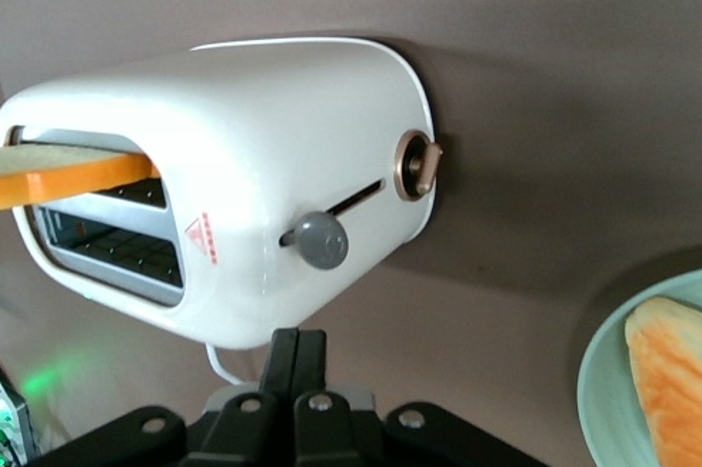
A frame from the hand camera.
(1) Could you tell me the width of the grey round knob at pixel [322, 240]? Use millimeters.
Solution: Around 21 millimeters, I'd say.
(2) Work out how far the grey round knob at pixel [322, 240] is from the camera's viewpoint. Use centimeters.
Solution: Depth: 21.2 centimeters.
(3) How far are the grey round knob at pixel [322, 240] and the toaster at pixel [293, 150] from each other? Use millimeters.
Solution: Estimated: 41 millimeters.
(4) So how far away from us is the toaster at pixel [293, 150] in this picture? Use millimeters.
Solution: Roughly 229 millimeters from the viewpoint.
